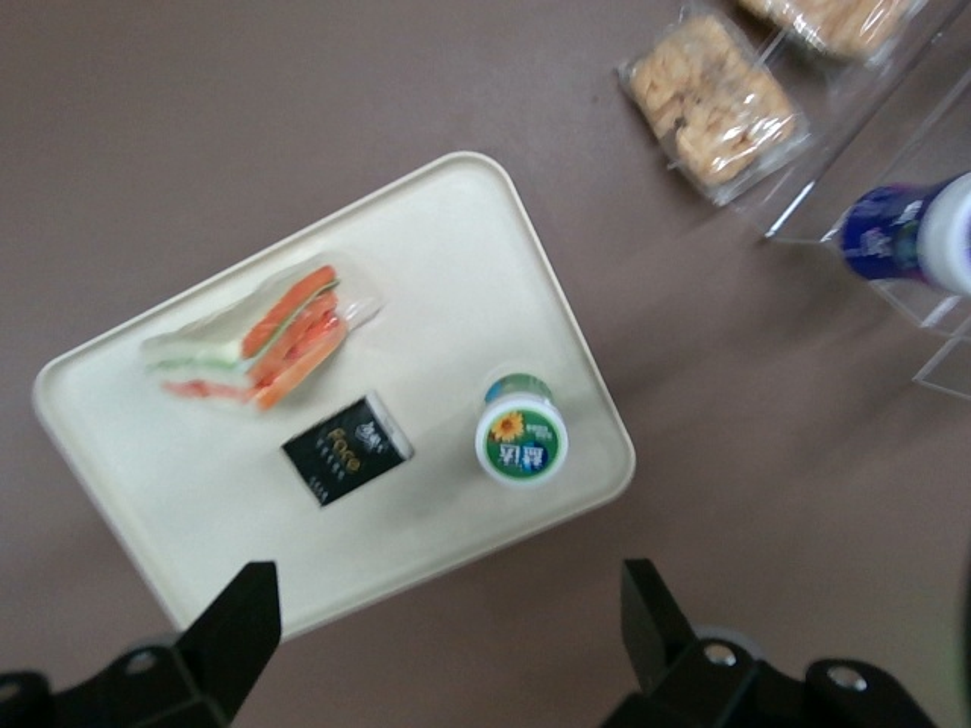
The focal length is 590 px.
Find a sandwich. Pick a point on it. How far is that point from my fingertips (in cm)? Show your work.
Where the fingertips would meet: at (455, 565), depth ≈ 15.5 cm
Sandwich: at (245, 355), depth ≈ 32.0 cm
Ahead = object depth - fingertip depth = 32.0 - 15.5 = 16.5 cm
Right of the fingertips ≈ -12.6 cm
Down from the fingertips ≈ -5.8 cm
Straight-line distance = √(ahead² + right² + down²) = √(16.5² + (-12.6)² + (-5.8)²) = 21.6 cm
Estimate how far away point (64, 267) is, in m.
0.417
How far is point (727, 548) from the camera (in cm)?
44.3
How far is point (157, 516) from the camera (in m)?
0.451
